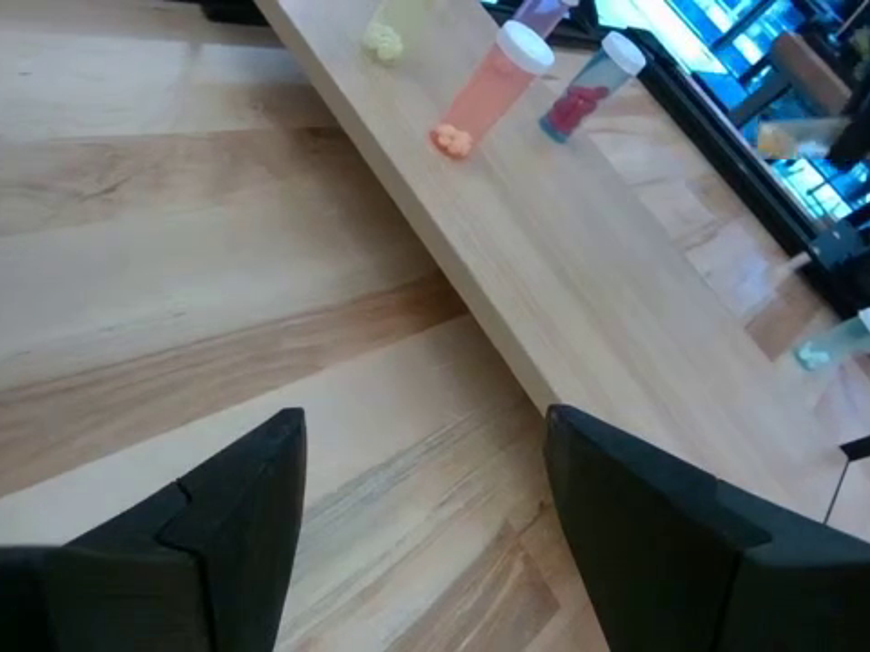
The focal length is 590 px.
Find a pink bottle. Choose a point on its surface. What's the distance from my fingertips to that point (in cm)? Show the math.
Where the fingertips would meet: at (425, 434), depth ≈ 11.0 cm
Pink bottle: at (521, 57), depth ≈ 25.0 cm
Ahead = object depth - fingertip depth = 25.0 - 11.0 = 14.0 cm
Right of the fingertips ≈ 5.4 cm
Down from the fingertips ≈ -13.7 cm
Distance = sqrt(ahead^2 + right^2 + down^2) = sqrt(14.0^2 + 5.4^2 + (-13.7)^2) = 20.3 cm
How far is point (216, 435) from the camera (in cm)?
20.8
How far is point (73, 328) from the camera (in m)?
0.20
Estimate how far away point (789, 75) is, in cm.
164.5
